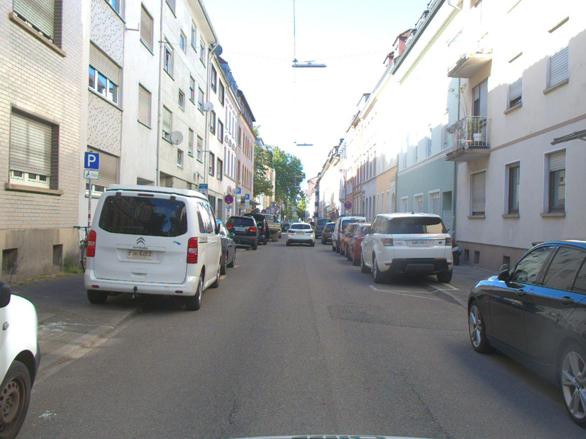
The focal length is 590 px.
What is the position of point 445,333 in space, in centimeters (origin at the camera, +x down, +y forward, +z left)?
(155, 836, -216)

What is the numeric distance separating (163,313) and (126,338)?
6.67 feet

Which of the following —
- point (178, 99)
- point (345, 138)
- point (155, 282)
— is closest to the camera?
point (155, 282)

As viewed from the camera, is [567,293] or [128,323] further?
[128,323]

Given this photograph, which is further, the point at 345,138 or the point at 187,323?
the point at 345,138

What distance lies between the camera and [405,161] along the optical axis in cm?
3425

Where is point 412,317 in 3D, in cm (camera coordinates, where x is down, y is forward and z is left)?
(152, 951, -193)

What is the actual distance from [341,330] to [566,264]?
361 centimetres

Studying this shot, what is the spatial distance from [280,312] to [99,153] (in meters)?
10.3

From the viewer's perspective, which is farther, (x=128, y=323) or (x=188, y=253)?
(x=188, y=253)

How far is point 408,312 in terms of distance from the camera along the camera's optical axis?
10117 mm

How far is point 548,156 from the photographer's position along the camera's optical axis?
48.0 ft

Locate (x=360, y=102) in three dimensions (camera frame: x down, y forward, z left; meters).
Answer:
(-11.09, 58.79, -6.71)

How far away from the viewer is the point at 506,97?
17.4m

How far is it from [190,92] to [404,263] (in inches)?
820

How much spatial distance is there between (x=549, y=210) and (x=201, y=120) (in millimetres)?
25350

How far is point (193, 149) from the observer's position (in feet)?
110

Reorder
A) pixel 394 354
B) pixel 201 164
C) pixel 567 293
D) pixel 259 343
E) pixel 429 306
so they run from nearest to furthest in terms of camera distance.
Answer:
pixel 567 293 < pixel 394 354 < pixel 259 343 < pixel 429 306 < pixel 201 164

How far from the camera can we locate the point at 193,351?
7107 mm

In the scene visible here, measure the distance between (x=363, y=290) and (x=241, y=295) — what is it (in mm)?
2834

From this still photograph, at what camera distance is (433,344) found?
7534mm

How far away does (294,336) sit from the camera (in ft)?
25.6

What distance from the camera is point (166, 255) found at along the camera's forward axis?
376 inches
